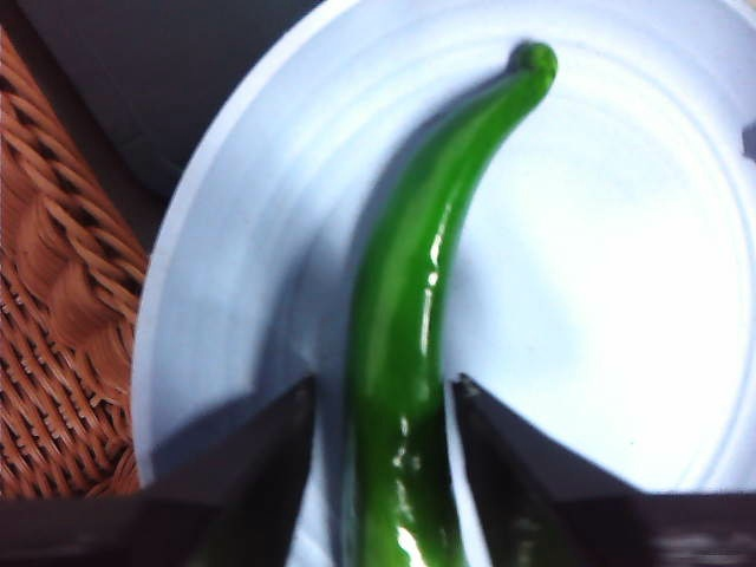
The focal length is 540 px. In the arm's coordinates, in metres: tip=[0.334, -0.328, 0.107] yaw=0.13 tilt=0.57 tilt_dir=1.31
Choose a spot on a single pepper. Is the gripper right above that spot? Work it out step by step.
Single pepper: pixel (408, 306)
Going straight down, the gripper lands at: (386, 392)
Gap right in the image ≈ 0.002 m
Gap up in the image ≈ 0.020 m
Image right, in the arm's axes = (cos(yaw), sin(yaw)) = (cos(0.13), sin(0.13)) = (0.992, 0.130)
Image up, in the arm's axes = (-sin(yaw), cos(yaw)) = (-0.130, 0.992)
Move = gap right × image right + gap up × image up = 0.002 × (0.992, 0.130) + 0.020 × (-0.130, 0.992) = (-0.001, 0.020) m
Goal = tip + move = (0.334, -0.328) + (-0.001, 0.020) = (0.333, -0.308) m
Length of the move = √((-0.001)² + 0.020²) = 0.02002 m
Lined up (within 0.02 m)? 0.02002 ≥ 0.02, so no
